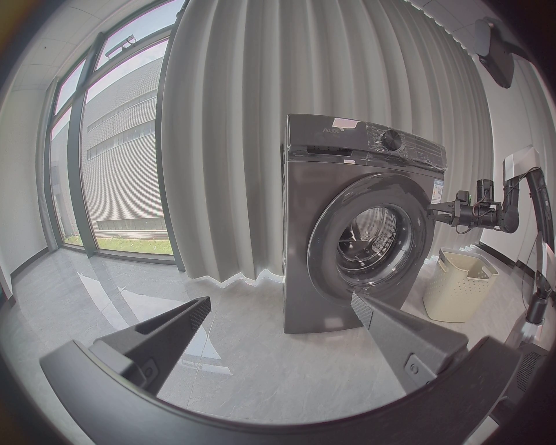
From where the picture was taken, point (139, 204) is about 39.2 inches away.
Taking point (272, 280) as the reference, point (142, 237) is farther away by 6.0 inches.
From where the picture was taken, point (215, 188) is about 29.8 inches away.
Point (296, 189) has a depth from the camera of 15.2 inches.
The image puts point (170, 137) at a depth of 25.2 inches.
Point (142, 237) lies at a distance from point (272, 280) of about 50.5 inches.
